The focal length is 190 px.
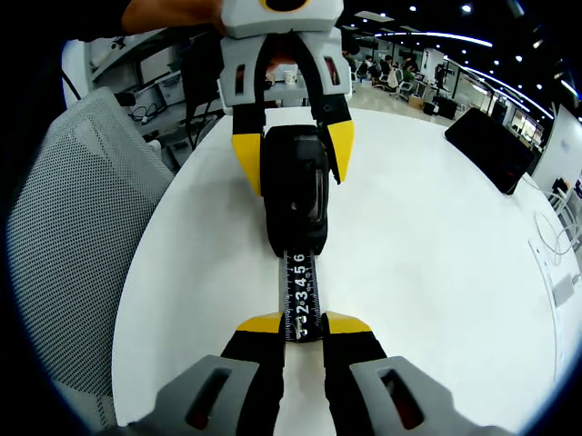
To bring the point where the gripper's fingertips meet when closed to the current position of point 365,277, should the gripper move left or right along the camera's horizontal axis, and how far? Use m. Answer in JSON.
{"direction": "right", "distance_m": 0.047}

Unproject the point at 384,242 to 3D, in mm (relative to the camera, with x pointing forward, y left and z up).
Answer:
(160, -76, -17)

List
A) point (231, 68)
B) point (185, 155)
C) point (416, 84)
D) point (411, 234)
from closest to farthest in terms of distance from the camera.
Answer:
point (231, 68), point (411, 234), point (185, 155), point (416, 84)

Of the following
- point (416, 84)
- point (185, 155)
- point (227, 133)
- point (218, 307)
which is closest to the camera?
point (218, 307)

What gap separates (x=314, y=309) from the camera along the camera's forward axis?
0.120 metres

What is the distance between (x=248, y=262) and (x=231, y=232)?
3.6cm

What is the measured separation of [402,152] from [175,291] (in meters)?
0.351

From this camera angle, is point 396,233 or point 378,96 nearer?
point 396,233

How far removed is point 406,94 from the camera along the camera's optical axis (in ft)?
10.586

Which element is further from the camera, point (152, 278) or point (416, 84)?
point (416, 84)

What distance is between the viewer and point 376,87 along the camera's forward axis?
367.6 cm

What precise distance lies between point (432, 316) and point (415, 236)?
0.259ft

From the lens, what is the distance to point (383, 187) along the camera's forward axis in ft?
0.684

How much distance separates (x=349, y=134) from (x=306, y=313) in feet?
0.417

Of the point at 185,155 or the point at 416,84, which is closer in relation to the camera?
the point at 185,155

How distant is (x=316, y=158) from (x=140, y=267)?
7.50 inches

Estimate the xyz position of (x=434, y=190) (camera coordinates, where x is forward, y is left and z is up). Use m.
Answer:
(0.208, -0.180, 0.044)

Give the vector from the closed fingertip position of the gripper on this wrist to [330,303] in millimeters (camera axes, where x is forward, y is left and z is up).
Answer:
(2, -19, 5)

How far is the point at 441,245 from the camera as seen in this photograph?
0.153m

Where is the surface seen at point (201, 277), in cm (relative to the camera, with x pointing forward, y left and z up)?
(14.0, 8.0, -4.4)

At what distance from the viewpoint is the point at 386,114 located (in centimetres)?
40.3

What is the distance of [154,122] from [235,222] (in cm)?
117.7

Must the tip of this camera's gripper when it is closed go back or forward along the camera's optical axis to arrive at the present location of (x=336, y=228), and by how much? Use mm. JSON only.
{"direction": "forward", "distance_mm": 45}

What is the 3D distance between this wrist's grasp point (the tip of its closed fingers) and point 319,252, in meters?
0.046

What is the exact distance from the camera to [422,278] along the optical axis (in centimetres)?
13.4

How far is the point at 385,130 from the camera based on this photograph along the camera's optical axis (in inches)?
12.87

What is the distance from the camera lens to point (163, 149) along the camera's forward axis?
42.86 inches
